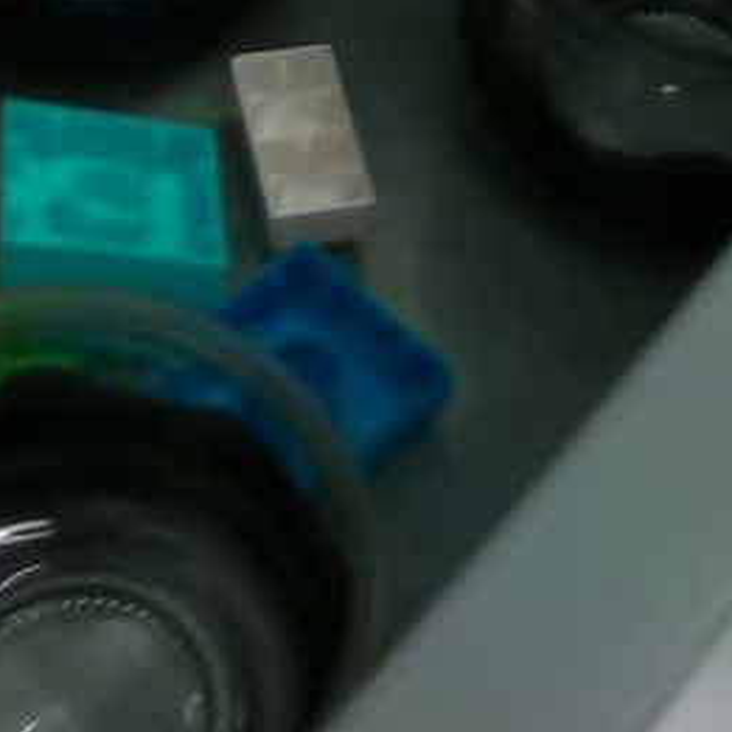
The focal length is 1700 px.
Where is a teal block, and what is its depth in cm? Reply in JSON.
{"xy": [113, 197], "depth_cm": 25.4}
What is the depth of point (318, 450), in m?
0.197
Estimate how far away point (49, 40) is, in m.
0.265
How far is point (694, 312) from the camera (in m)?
0.086
